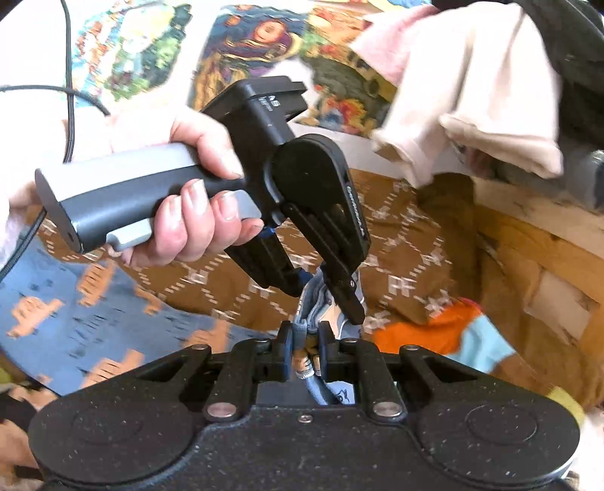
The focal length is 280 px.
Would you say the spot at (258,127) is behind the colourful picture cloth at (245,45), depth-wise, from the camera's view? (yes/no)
no
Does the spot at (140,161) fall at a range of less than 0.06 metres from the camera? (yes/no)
no
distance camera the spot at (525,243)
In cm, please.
38.4
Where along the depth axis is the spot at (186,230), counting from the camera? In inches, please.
4.9
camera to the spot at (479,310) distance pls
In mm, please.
261
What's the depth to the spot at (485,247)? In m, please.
0.436
